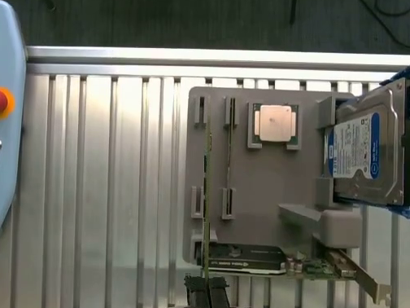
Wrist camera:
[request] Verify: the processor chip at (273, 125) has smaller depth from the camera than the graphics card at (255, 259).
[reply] nope
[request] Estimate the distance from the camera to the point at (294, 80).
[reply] approximately 16.5 inches
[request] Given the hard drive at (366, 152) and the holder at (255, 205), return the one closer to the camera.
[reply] the hard drive
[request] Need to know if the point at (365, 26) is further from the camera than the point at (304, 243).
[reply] yep
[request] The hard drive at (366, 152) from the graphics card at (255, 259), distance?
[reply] approximately 5.8 inches
